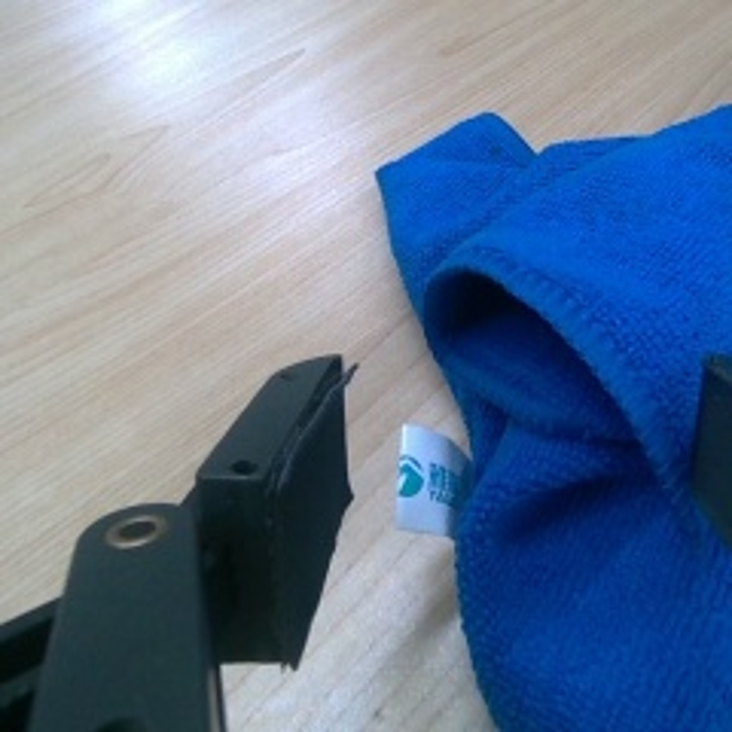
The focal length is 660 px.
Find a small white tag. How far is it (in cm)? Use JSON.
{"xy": [434, 471], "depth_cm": 13.1}
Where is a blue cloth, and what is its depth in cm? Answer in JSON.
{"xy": [605, 257], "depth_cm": 12.3}
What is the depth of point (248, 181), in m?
0.240
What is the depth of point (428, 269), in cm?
18.4
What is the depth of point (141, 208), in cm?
23.5
